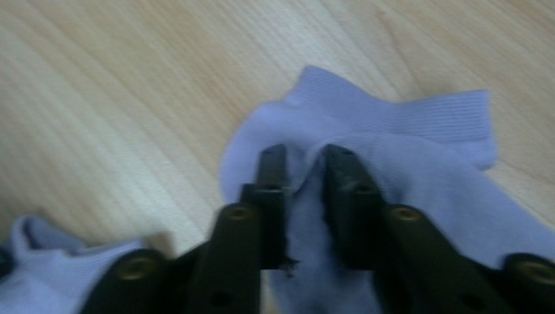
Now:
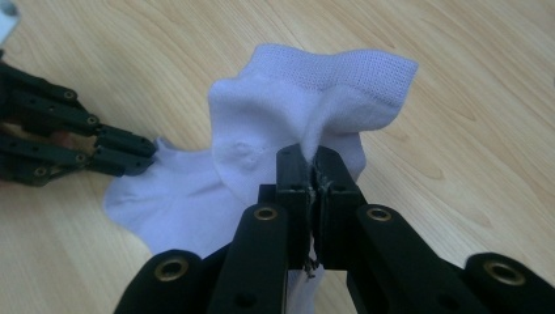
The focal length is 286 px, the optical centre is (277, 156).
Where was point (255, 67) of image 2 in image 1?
moved
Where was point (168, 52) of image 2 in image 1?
[37, 42]
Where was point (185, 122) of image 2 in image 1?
[86, 191]
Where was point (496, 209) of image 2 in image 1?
out of view
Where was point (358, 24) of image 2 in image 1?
out of view
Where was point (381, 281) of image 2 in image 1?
on the gripper
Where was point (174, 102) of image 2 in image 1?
[62, 150]
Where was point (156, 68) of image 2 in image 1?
[18, 80]
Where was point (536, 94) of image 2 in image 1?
out of view
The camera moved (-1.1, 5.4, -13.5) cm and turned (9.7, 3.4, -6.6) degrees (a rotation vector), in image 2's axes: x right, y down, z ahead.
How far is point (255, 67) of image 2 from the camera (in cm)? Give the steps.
Match in image 1: it moved, so can't triangulate
Depth by eye: about 10.3 cm
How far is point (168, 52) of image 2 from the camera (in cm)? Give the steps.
Match in image 1: (37, 42)
Lens distortion: small
Corrected for the turn = (37, 42) rotated by (-9.7, -3.4, 6.6) degrees = (35, 64)
Parallax in x = 35 - 168 = -133 px
Pixels from centre = 35 - 277 = -242 px
Depth = (focal length * move right - pixels from centre * move ahead) / parallax = (286 * (-1.1) - (-242) * (-13.5)) / (-133) = (-314.6 - 3267) / (-133) = -3581.6 / (-133) = 26.9 cm
